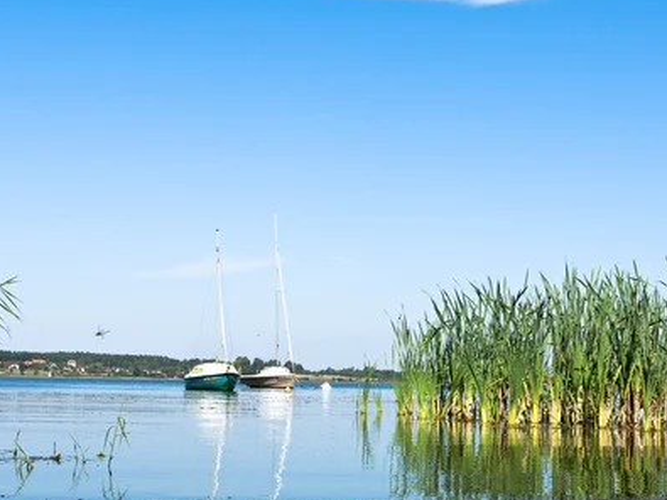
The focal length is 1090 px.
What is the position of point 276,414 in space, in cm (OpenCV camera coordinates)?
(-178, 513, 3410)

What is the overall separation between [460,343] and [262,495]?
1298 cm

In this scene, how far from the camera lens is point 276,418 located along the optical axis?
104 ft

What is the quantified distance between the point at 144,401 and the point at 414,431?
2677 cm

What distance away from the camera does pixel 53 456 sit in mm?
16221

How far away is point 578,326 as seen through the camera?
75.1 feet

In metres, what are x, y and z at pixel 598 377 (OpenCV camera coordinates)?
(5.51, 2.65, 22.42)

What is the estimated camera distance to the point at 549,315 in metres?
23.4

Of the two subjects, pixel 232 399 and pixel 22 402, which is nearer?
pixel 22 402

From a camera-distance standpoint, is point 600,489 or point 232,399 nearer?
point 600,489

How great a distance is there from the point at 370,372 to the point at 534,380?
7707 millimetres

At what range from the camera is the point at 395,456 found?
56.4 feet

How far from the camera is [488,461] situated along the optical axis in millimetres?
15736

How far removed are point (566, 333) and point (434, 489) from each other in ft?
36.1

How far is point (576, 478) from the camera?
13.7 meters

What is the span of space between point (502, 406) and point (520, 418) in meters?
0.89

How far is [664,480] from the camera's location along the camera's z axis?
13.6 m

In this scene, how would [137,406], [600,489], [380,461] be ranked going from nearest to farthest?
1. [600,489]
2. [380,461]
3. [137,406]

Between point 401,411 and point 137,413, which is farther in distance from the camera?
point 137,413

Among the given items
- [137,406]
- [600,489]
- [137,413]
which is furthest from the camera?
[137,406]

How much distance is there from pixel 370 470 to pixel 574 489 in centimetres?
351

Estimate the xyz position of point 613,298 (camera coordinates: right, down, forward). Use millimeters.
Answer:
(5961, 1024, 22951)

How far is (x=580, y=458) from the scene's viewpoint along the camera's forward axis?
53.7 feet
